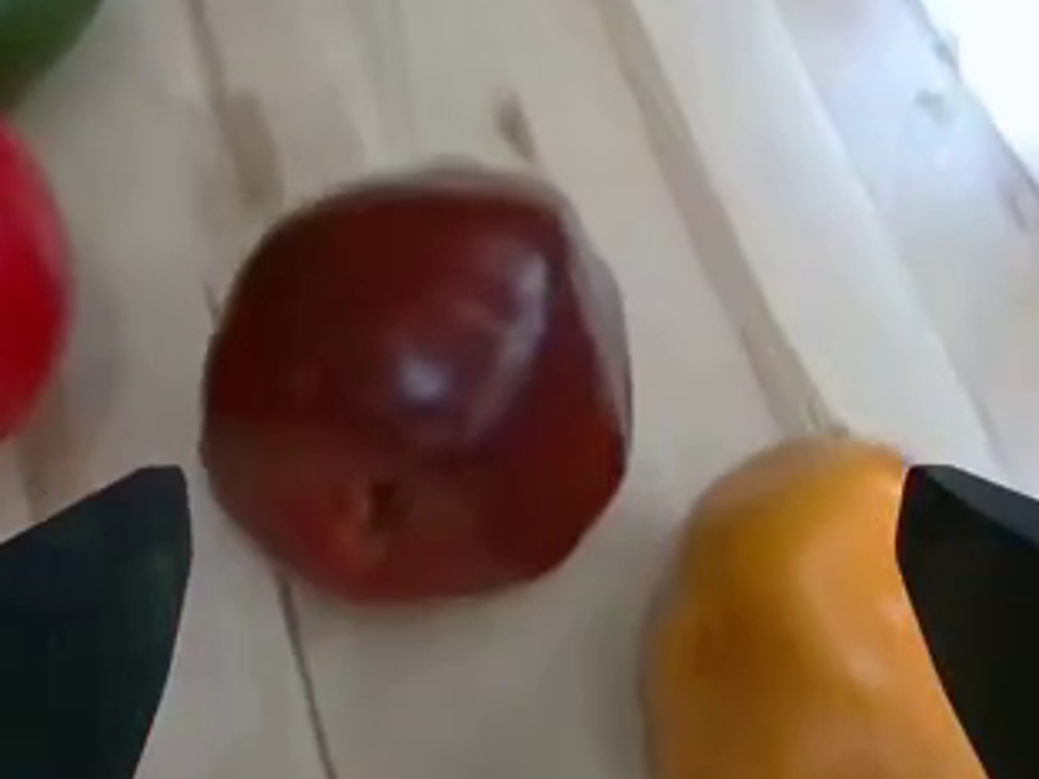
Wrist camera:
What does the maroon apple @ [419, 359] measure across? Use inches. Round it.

It's about 3 inches across.

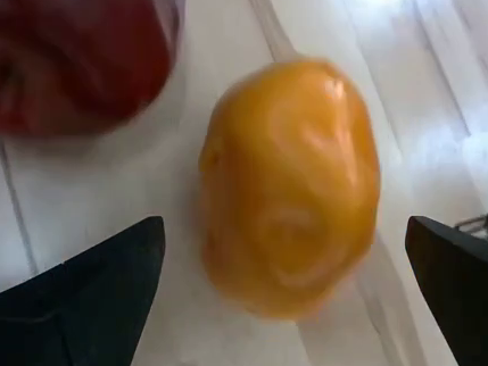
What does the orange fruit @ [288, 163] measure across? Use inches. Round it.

It's about 2 inches across.

